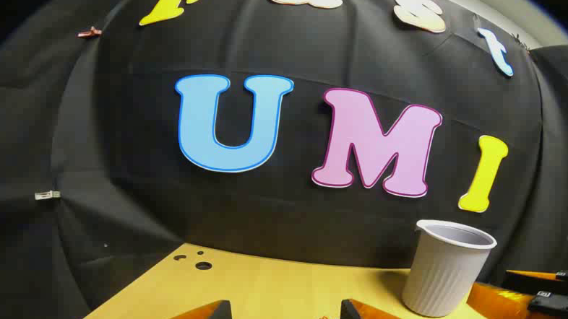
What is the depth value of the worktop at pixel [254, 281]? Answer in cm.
55.8 centimetres

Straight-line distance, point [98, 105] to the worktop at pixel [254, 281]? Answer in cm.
88.9 centimetres

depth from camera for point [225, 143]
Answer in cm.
63.3 centimetres

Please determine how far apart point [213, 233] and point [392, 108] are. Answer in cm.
69.9 centimetres

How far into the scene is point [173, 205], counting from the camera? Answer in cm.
67.3 centimetres

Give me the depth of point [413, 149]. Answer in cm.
60.7 centimetres

